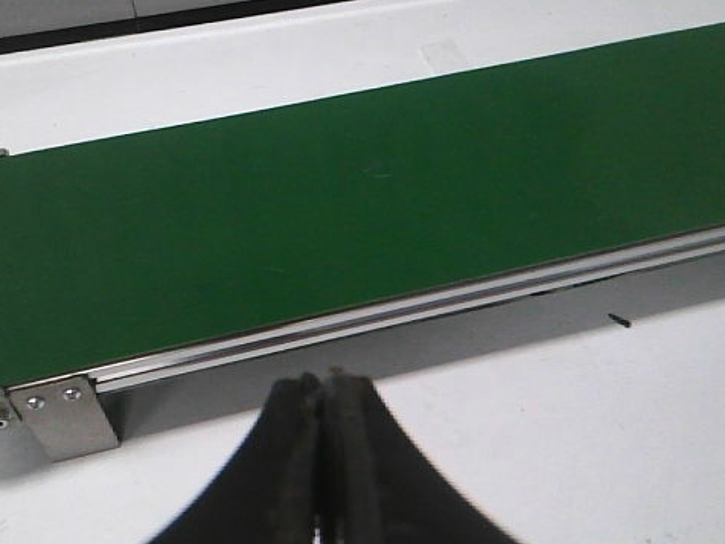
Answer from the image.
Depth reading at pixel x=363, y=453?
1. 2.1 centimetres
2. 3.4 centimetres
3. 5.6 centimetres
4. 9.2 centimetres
4. 9.2 centimetres
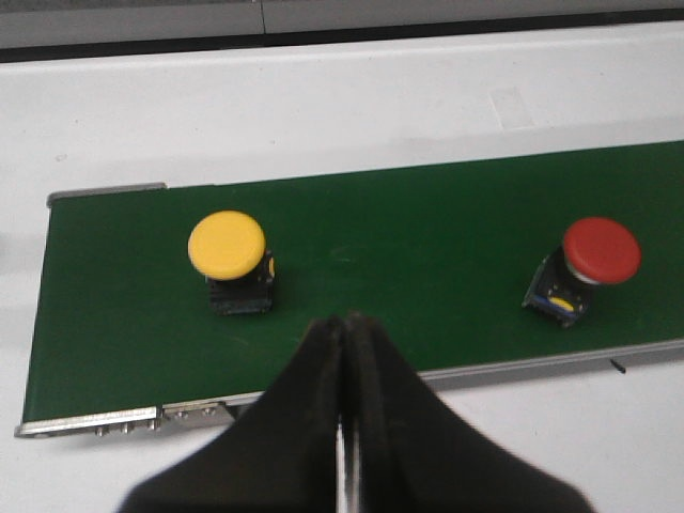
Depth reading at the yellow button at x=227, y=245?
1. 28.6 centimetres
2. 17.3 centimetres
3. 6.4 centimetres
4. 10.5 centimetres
1. 28.6 centimetres
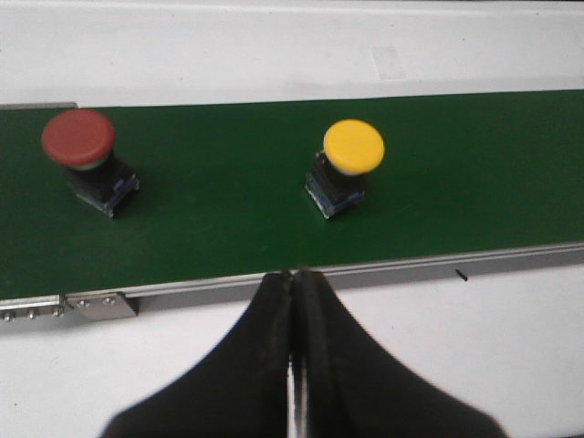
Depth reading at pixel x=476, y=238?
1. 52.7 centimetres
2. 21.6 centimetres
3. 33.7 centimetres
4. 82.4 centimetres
3. 33.7 centimetres
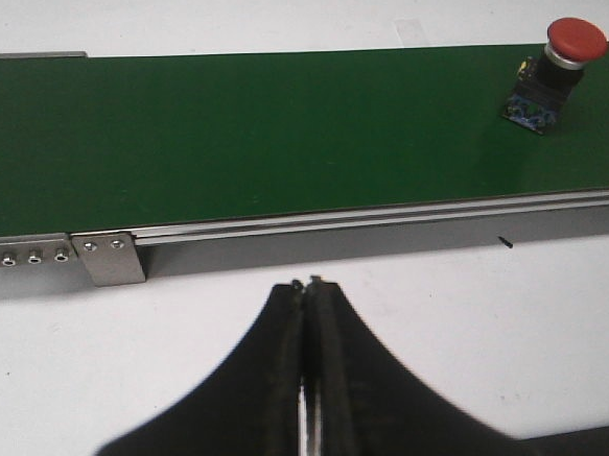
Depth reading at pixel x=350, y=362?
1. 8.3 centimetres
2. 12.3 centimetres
1. 8.3 centimetres
